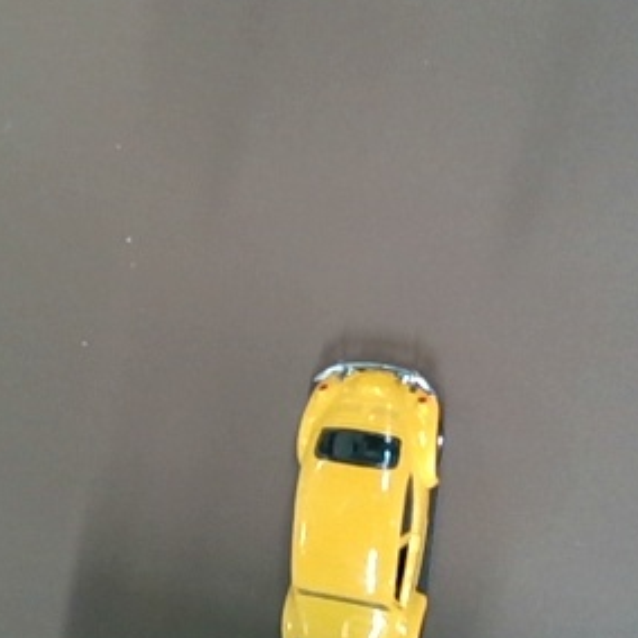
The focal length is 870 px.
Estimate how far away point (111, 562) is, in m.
0.334
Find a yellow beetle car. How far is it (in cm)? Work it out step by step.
Position in the image: (369, 524)
Edges: (292, 516), (431, 528)
Size in the image = √((431 - 292)² + (528 - 516)²) = 140 px
Actual size ≈ 4.5 cm
Distance = focal length · actual size / size in the image = 870 · 4.5 / 140 = 28.0 cm
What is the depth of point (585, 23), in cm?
25.8
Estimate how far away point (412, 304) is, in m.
0.286
